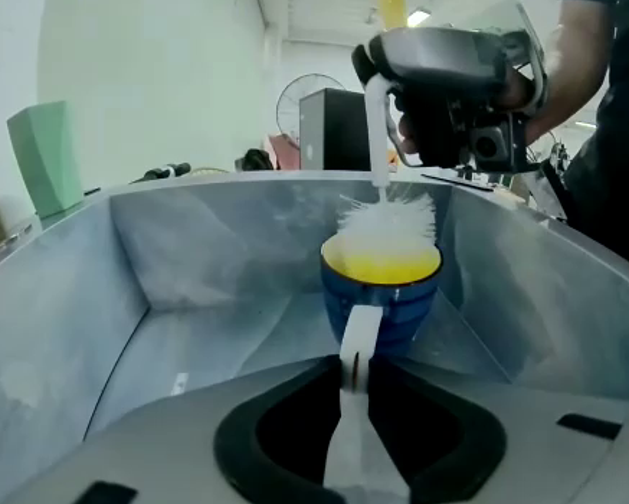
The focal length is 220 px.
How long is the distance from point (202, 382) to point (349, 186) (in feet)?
0.680

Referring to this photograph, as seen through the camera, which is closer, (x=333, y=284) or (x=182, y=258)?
(x=333, y=284)

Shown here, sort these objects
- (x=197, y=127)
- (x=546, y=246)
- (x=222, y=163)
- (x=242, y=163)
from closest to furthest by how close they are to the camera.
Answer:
(x=546, y=246) → (x=197, y=127) → (x=222, y=163) → (x=242, y=163)

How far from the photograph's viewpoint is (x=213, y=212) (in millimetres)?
184

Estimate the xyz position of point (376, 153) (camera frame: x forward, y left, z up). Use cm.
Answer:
(11.8, -3.6, 5.9)

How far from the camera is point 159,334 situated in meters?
0.193

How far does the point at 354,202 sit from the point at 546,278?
0.550 feet

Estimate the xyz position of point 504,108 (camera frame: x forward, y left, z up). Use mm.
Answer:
(108, -143, 113)

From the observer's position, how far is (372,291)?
0.114 meters

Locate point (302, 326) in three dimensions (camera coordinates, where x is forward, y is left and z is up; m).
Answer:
(0.205, 0.012, -0.072)

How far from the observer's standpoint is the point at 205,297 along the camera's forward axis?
22.4 cm

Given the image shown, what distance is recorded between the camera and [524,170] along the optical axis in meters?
0.123

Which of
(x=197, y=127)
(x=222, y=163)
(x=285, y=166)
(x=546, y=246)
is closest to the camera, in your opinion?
(x=546, y=246)

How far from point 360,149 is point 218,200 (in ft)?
3.316

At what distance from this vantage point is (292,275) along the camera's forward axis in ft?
0.741

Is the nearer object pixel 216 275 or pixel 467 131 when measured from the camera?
pixel 467 131

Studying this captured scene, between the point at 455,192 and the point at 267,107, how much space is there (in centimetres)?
373.6

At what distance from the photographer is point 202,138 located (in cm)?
122.2

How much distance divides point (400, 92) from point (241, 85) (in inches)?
96.43

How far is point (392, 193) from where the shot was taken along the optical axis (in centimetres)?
19.0

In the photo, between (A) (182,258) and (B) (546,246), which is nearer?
(B) (546,246)

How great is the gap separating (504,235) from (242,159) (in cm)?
243.6

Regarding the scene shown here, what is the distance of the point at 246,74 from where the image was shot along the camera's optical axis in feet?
6.442
